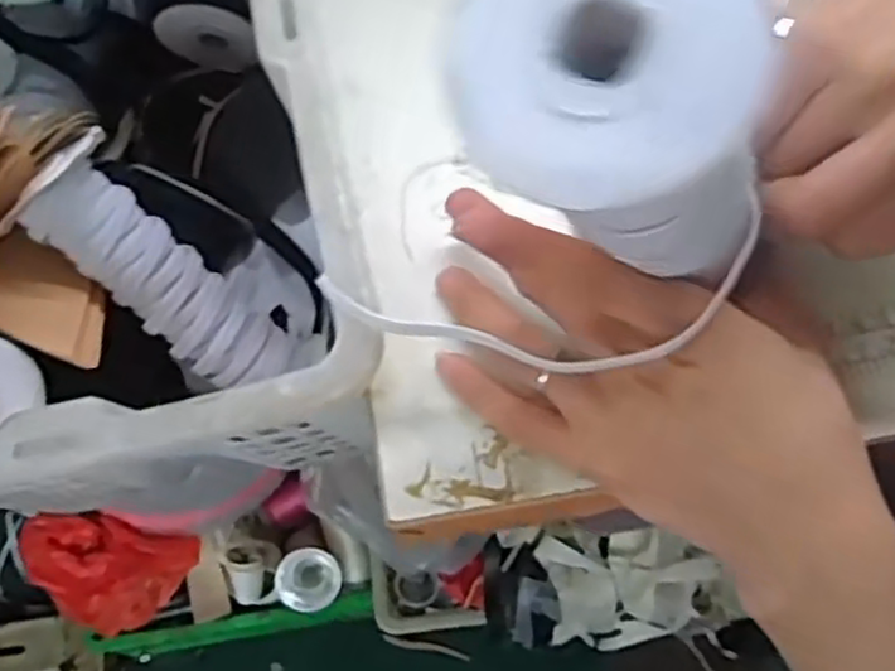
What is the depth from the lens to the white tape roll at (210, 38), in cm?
54.7
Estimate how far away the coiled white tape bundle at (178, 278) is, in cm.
42.6
